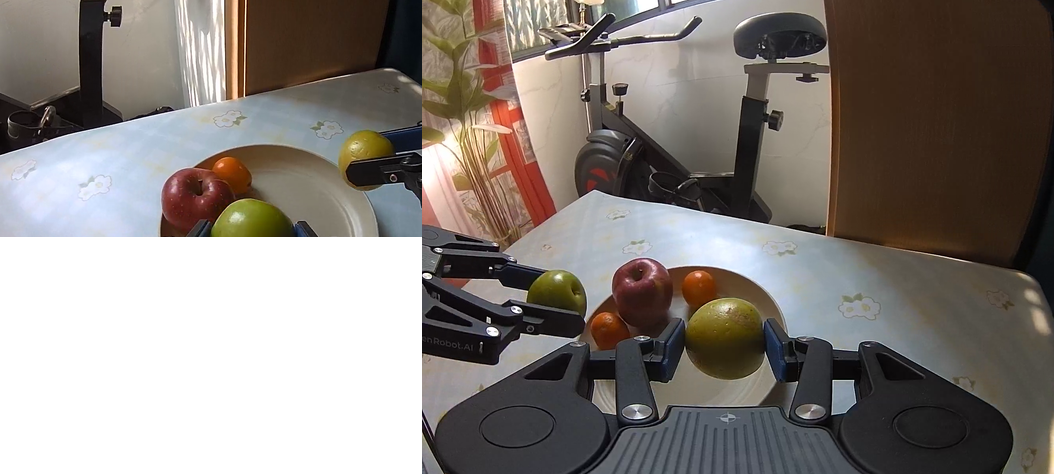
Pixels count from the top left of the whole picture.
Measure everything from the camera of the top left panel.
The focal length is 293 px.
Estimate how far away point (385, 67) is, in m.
0.586
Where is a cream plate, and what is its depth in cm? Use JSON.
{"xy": [319, 190], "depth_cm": 29.7}
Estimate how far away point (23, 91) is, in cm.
78.0
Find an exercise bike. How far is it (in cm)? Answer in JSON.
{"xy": [96, 49], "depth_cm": 59.8}
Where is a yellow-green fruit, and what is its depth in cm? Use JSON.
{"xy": [364, 153], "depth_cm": 19.8}
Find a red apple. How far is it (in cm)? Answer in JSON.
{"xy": [194, 198], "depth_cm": 22.3}
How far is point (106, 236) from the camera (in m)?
0.256
